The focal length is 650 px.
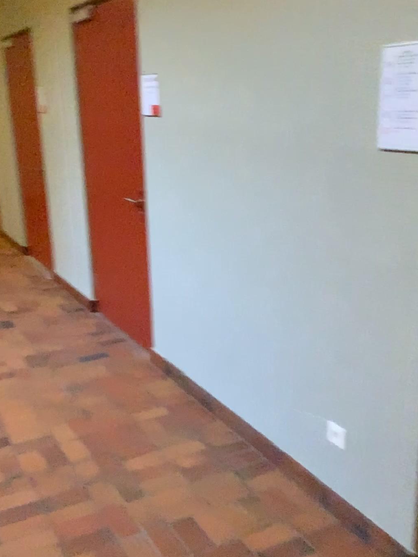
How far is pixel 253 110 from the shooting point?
2722mm

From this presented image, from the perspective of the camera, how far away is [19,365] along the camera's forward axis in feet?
13.2

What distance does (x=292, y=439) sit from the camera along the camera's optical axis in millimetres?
2832

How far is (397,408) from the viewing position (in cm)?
220

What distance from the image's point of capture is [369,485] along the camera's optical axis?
2385 mm

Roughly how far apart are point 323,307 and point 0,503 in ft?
5.00

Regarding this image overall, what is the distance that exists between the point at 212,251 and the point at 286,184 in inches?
29.4

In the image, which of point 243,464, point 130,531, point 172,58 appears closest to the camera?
point 130,531

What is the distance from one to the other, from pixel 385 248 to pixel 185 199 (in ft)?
4.80

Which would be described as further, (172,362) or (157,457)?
(172,362)

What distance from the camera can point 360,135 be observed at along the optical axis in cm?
215

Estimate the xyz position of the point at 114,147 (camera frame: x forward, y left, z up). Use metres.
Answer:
(4.00, 0.58, 0.80)

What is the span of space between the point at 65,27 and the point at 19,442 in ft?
9.54

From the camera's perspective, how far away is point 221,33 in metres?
2.85

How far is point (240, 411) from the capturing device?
10.7 ft

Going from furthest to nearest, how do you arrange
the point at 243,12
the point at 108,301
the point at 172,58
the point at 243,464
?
the point at 108,301 → the point at 172,58 → the point at 243,464 → the point at 243,12

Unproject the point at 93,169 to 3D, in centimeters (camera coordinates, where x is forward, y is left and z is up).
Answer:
(431, 76, 72)

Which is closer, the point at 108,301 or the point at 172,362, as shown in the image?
the point at 172,362

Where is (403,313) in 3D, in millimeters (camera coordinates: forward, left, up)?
(2106, -620, -111)

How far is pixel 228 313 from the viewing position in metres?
3.16

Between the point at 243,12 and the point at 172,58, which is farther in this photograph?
the point at 172,58

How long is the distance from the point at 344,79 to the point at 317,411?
1.26m

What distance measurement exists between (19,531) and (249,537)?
0.88 m
